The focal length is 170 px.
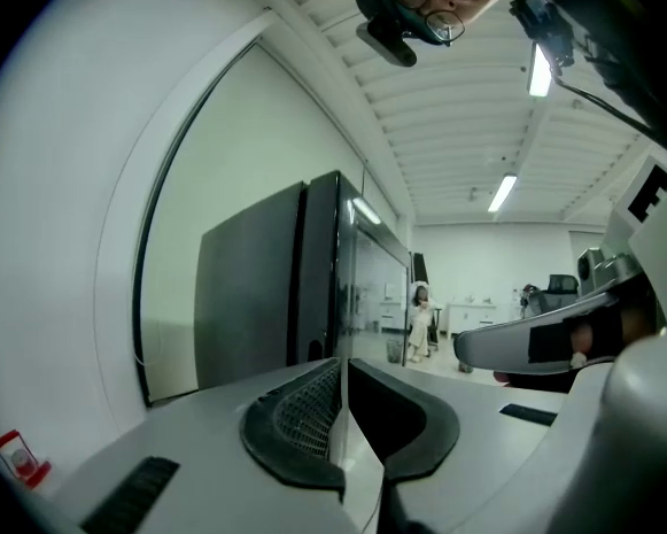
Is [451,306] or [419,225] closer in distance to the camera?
[451,306]

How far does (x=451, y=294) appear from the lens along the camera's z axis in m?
3.430

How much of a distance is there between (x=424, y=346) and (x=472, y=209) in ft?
10.898

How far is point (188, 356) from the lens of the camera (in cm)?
56.7

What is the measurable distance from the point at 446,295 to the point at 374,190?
2.813m

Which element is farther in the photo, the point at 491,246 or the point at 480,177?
the point at 491,246

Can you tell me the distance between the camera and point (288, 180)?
110.1cm

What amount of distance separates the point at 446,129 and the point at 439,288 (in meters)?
3.154

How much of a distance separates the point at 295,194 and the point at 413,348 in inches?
111.45

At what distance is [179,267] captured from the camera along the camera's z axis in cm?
57.6

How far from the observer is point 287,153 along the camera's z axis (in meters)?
1.075

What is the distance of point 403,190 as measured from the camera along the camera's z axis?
10.100ft

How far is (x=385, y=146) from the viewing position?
2.126 m

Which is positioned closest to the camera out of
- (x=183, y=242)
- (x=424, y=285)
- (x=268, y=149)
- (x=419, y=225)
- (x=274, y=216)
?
(x=274, y=216)

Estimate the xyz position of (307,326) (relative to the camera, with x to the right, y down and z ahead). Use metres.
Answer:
(-0.023, 0.051, 0.142)

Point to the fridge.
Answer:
[256,291]

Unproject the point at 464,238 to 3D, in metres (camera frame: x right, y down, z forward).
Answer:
(3.125, -0.720, 3.537)

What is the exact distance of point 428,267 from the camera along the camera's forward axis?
12.441 ft
